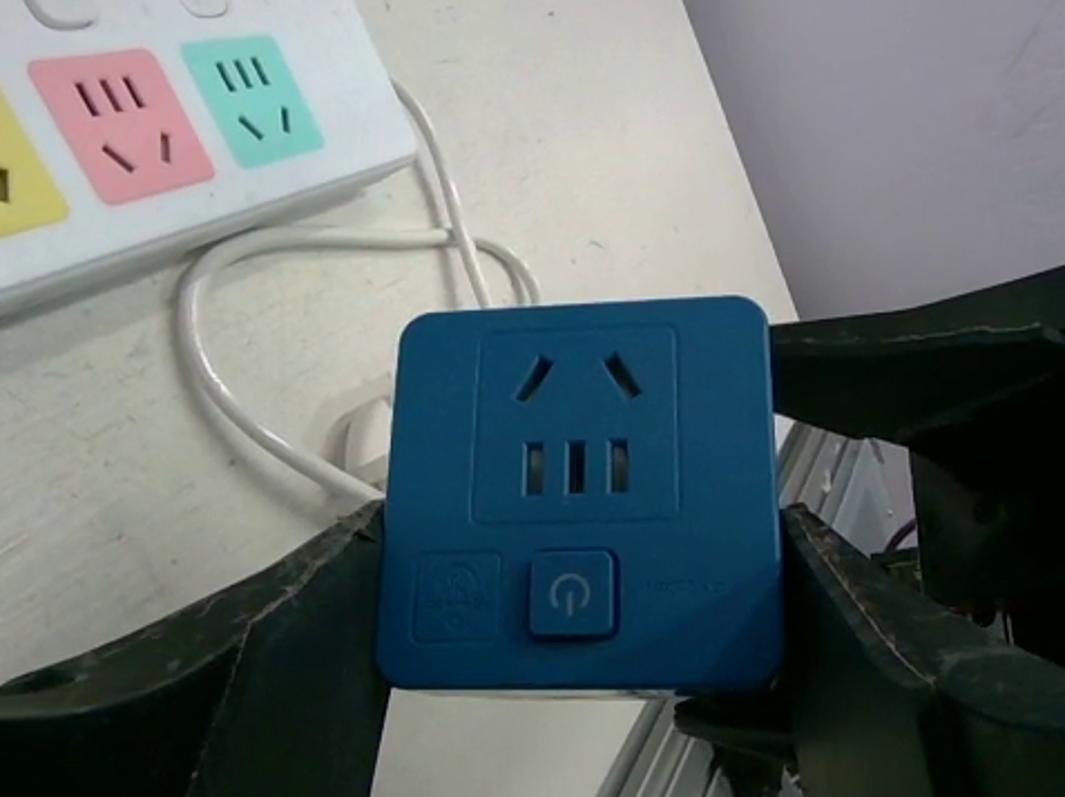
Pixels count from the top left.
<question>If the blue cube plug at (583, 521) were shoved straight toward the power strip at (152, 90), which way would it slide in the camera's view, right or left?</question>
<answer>left</answer>
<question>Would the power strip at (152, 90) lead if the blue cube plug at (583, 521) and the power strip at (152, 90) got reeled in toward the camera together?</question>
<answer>no</answer>
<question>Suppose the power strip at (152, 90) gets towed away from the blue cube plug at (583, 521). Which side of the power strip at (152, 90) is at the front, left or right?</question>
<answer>left</answer>
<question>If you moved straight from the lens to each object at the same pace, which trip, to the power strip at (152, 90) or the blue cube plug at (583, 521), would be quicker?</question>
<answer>the blue cube plug</answer>
